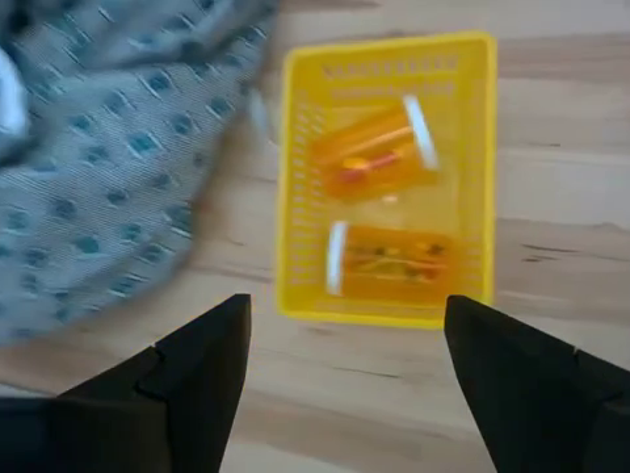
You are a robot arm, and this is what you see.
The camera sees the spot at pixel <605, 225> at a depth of 25.1 centimetres.
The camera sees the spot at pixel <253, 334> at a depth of 30.3 centimetres.
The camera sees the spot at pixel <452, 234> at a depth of 26.6 centimetres.
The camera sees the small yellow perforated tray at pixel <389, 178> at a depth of 26.2 centimetres.
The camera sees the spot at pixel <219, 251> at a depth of 31.4 centimetres.
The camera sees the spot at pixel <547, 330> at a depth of 25.6 centimetres.
